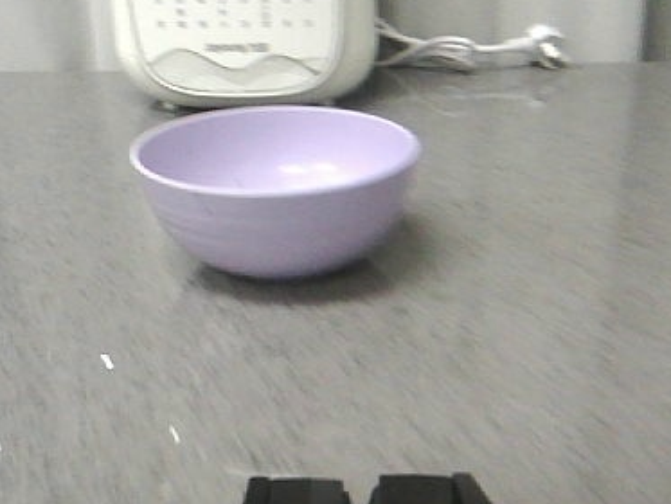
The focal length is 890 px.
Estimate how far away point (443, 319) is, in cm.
38.7
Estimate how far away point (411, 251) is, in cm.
45.3
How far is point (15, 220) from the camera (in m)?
0.500
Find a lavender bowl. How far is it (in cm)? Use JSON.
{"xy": [337, 161], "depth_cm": 46.6}
